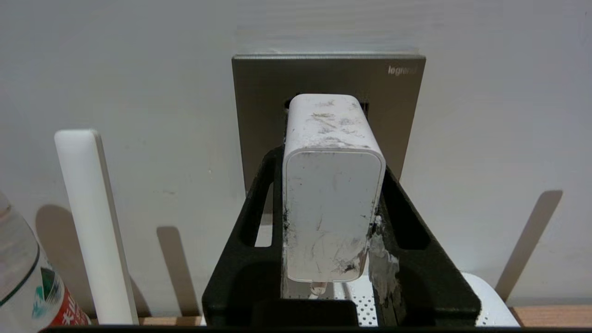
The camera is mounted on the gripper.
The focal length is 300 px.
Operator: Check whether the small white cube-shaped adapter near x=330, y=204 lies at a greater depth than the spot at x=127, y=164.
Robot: no
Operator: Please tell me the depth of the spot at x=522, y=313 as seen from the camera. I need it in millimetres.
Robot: 248
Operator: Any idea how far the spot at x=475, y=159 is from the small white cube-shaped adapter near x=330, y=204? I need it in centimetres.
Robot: 14.1
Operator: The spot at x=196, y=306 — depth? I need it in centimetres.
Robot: 22.8
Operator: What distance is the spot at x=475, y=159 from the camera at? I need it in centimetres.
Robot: 17.6
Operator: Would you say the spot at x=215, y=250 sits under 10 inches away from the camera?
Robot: yes
